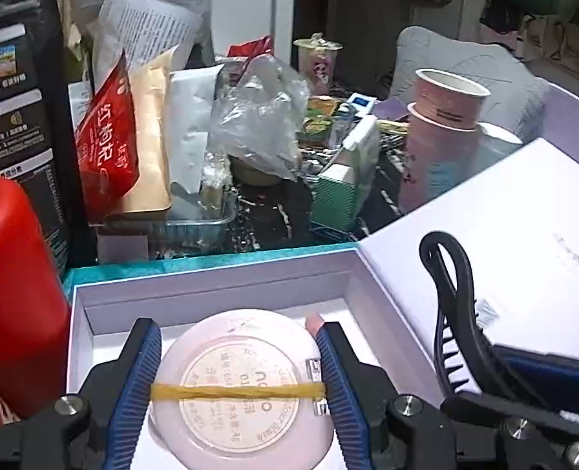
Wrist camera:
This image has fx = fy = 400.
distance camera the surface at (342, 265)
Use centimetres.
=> Roughly 32.6 cm from the viewpoint.
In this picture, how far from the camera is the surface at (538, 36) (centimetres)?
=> Looks like 163.0 cm.
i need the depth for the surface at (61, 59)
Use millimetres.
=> I'd estimate 245 mm.
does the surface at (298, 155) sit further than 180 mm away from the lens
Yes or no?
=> yes
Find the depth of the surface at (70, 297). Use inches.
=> That's 12.0 in.
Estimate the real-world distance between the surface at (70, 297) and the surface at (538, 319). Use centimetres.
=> Somewhere around 36.5 cm.
